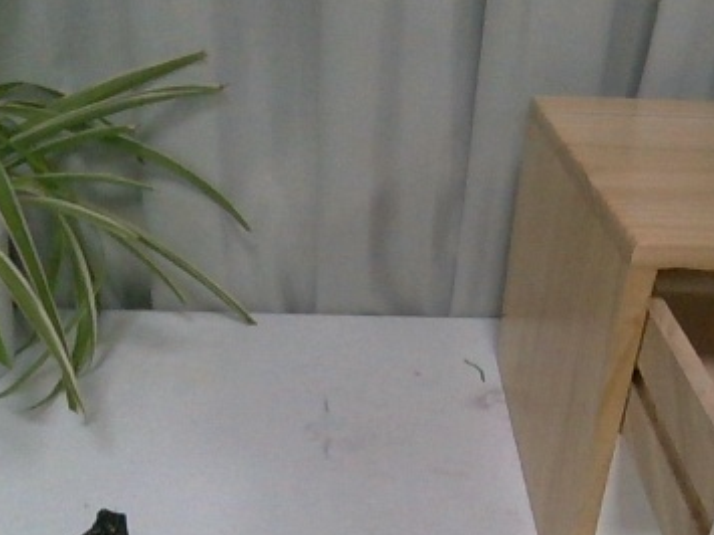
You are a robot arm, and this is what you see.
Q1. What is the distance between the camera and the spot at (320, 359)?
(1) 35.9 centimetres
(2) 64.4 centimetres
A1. (2)

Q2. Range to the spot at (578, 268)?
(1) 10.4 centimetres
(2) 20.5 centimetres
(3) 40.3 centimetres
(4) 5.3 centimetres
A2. (3)

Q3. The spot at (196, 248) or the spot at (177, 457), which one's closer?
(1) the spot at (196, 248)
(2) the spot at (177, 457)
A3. (2)

